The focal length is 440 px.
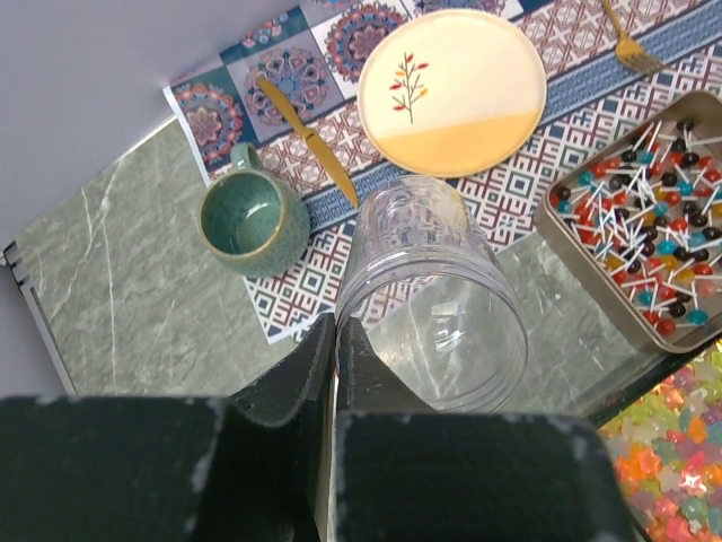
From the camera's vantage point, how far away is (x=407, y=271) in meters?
0.14

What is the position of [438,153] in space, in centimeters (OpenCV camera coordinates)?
(8.7, -13.3, 48.6)

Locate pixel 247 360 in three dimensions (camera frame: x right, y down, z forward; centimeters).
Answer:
(-12.4, 9.6, 48.7)

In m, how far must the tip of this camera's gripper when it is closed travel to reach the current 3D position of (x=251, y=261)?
0.29

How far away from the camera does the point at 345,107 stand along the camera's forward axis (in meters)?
0.52

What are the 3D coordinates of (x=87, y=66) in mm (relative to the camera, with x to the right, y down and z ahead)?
(-292, -223, 468)

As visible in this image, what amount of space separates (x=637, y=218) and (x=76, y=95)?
0.61 metres

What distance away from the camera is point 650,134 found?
442 millimetres

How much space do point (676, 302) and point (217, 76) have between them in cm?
57.0

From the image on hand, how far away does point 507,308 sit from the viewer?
14.9 centimetres

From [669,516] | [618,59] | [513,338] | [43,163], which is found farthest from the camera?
[43,163]

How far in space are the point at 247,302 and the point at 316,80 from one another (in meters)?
0.28

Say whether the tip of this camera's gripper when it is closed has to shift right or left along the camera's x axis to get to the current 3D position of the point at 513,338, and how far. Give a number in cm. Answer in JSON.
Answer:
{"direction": "right", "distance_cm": 5.8}

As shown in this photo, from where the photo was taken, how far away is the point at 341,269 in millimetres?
485

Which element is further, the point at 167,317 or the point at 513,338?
the point at 167,317

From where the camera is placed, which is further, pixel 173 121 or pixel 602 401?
pixel 173 121

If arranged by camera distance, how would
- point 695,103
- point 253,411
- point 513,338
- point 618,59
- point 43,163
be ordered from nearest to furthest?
1. point 253,411
2. point 513,338
3. point 695,103
4. point 618,59
5. point 43,163

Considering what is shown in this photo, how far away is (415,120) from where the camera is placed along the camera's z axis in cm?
49.8

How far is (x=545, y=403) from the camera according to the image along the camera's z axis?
0.42 m

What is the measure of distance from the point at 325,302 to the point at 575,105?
1.134 ft

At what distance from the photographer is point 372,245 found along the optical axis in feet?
0.53

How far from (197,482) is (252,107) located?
575 mm

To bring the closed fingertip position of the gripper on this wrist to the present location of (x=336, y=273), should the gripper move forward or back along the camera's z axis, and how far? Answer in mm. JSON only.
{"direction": "forward", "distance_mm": 336}

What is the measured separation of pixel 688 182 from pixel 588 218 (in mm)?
102

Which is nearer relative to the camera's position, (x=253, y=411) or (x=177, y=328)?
(x=253, y=411)

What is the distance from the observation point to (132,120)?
55.6 centimetres

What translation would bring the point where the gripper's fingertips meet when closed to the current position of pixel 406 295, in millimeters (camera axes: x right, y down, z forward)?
(23, -10, 11)
